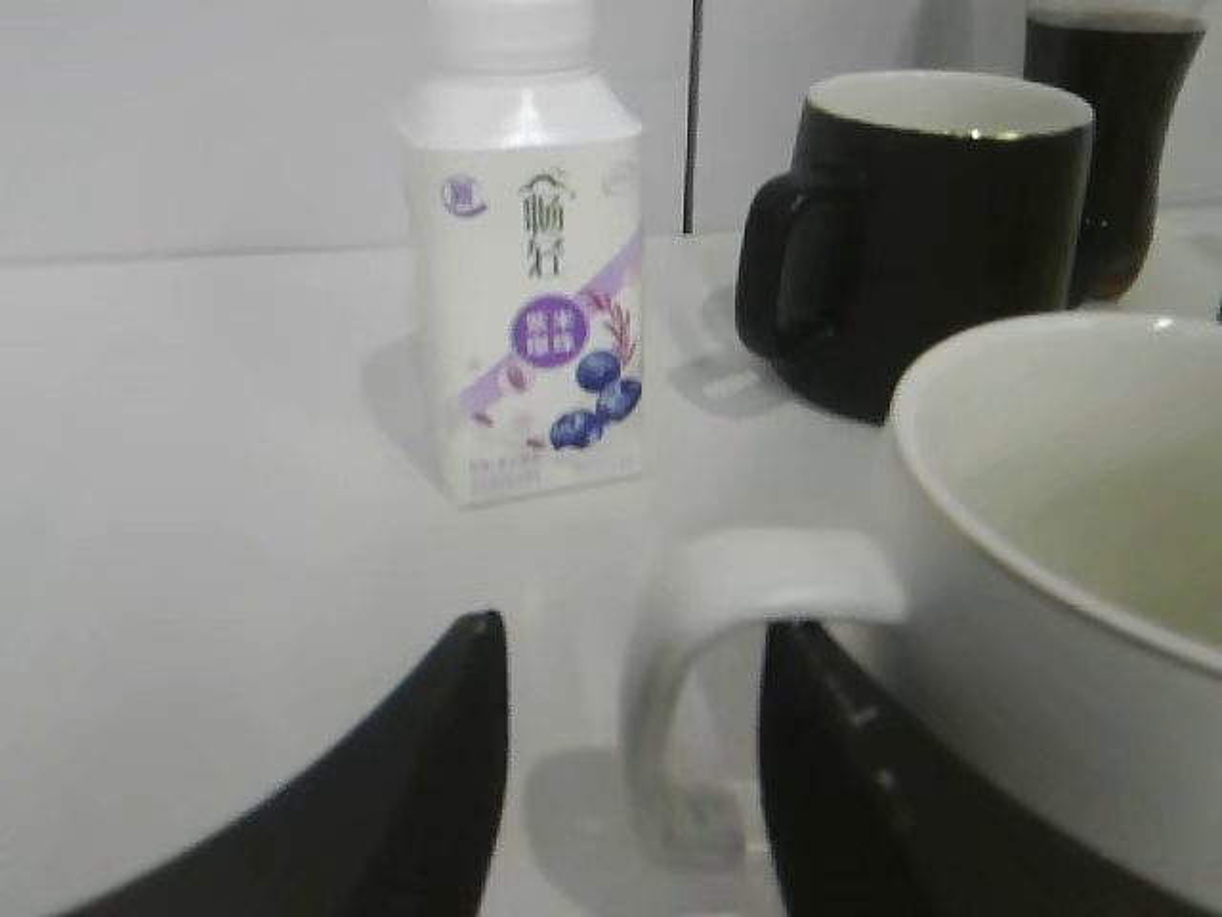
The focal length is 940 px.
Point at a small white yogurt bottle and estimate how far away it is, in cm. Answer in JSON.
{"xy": [531, 287], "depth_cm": 21.8}
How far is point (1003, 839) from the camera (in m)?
0.07
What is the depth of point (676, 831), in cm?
16.0
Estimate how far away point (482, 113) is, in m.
0.20
